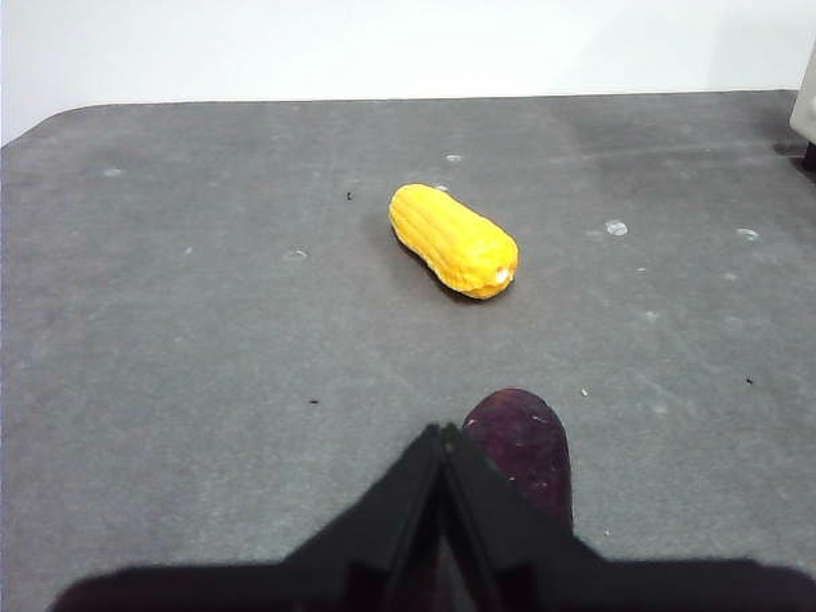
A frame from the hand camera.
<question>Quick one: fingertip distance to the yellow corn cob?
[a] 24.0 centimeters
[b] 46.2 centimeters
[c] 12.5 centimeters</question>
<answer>[a]</answer>
